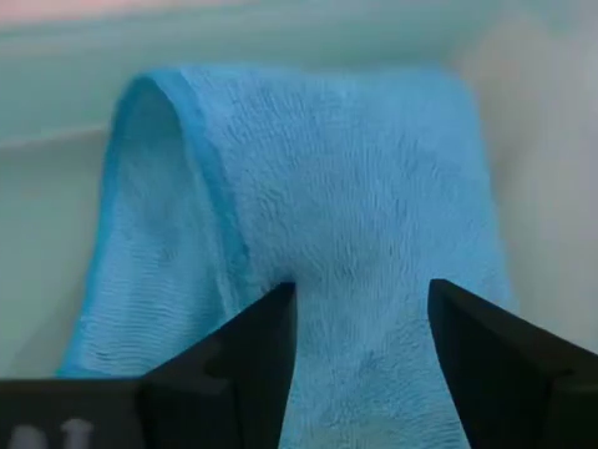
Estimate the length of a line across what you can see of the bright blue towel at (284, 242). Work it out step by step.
Physical span: about 15.5 cm
Edge pixels: (102, 204), (508, 289)
Apparent span = sqrt((508 - 102)^2 + (289 - 204)^2) = 415 px
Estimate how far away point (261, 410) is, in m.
0.07
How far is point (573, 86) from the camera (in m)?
0.19
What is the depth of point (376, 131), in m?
0.13
